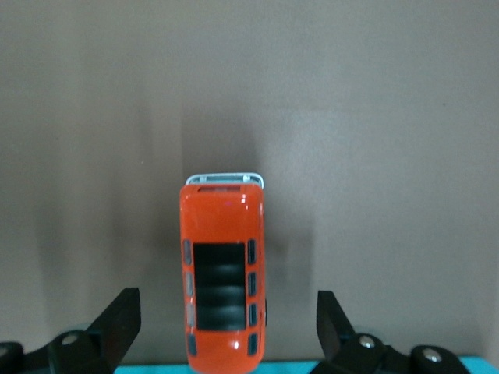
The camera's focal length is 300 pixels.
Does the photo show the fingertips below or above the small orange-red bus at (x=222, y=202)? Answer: below
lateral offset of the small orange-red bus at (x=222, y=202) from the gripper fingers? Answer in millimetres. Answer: left 3 millimetres
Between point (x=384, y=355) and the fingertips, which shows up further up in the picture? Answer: the fingertips
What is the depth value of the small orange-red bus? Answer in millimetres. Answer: around 146 millimetres
